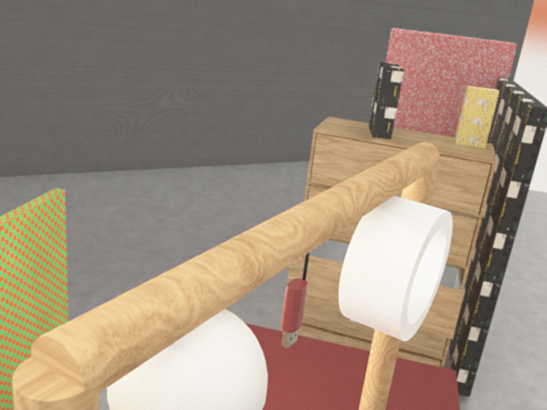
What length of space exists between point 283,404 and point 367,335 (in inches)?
40.32

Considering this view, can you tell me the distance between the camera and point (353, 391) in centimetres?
93.4

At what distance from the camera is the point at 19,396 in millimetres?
180

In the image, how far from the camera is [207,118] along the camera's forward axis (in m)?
3.85

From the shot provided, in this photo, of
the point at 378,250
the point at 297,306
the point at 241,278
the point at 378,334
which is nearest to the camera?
the point at 241,278

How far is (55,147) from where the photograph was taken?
345.9cm

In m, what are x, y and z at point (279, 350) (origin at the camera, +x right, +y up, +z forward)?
(0.012, -0.261, 1.018)

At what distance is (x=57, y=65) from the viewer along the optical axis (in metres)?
3.29

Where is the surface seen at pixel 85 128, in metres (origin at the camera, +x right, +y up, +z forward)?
(-1.157, 0.472, 3.501)

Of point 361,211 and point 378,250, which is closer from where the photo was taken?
point 361,211

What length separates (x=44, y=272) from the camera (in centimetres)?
107.9

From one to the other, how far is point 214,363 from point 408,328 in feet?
0.75

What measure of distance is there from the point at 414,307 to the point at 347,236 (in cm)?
132.5

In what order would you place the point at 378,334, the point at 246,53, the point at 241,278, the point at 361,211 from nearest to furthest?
the point at 241,278 → the point at 361,211 → the point at 378,334 → the point at 246,53

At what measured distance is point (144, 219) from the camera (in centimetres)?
301.2

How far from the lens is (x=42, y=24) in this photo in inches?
125.14

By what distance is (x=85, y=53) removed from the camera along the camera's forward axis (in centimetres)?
334.1

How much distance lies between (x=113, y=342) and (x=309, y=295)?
1544 millimetres

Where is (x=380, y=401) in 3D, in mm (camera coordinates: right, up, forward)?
(112, -204, 591)

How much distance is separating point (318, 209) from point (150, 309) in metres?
0.14

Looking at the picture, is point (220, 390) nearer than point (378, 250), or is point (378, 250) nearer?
point (220, 390)

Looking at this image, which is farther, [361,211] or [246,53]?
[246,53]

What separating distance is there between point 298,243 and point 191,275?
78mm
